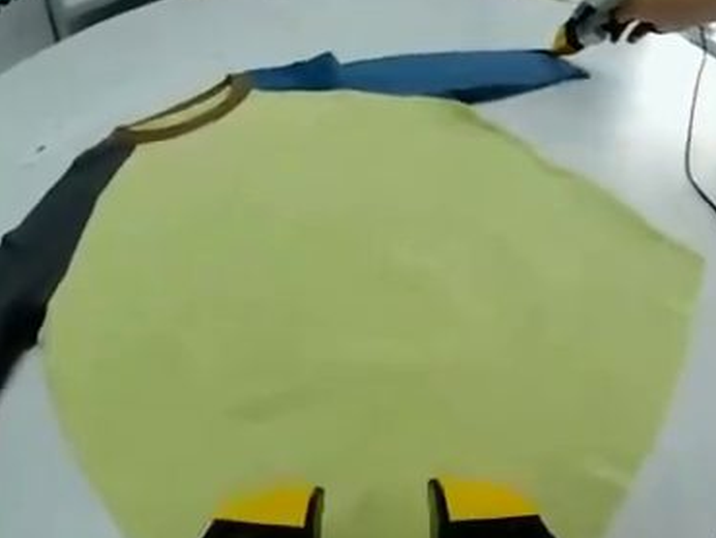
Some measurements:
pixel of the ribbed collar: (184, 117)
distance from the spot at (395, 266) to the spot at (500, 424) (centimeters): 9.9
